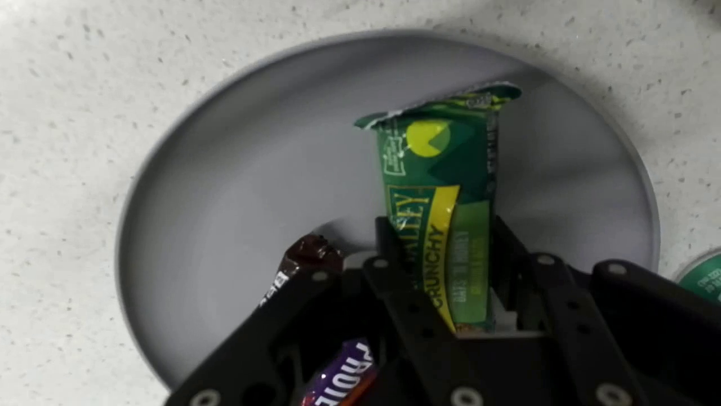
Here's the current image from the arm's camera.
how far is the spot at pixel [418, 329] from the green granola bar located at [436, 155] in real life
Estimated: 6.7 cm.
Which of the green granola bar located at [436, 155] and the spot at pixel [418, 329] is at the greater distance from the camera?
The green granola bar located at [436, 155] is further.
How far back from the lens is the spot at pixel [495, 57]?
It's roughly 16.9 cm from the lens.
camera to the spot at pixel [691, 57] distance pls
I'd say 17.2 cm.
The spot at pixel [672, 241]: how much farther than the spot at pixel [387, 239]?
by 6.7 cm
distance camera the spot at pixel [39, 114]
It's about 17.5 cm away.
